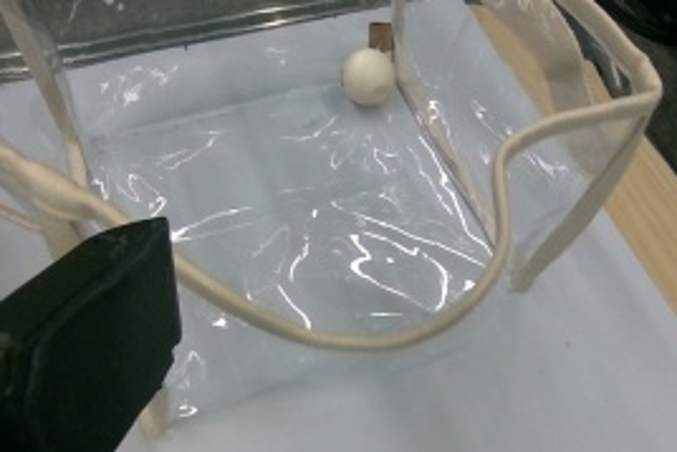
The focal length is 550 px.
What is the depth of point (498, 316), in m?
0.353
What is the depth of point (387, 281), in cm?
35.3
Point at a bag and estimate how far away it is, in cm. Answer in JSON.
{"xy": [352, 228], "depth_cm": 36.9}
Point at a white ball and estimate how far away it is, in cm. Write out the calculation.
Pixel: (367, 64)
Opposite edges: (367, 49), (367, 104)
Span in pixels = 104 − 49 = 55 px
Physical span ≈ 4.1 cm
Depth = focal length × physical span / span in pixels = 550 × 4.1 / 55 = 41.0 cm
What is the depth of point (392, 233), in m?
0.371
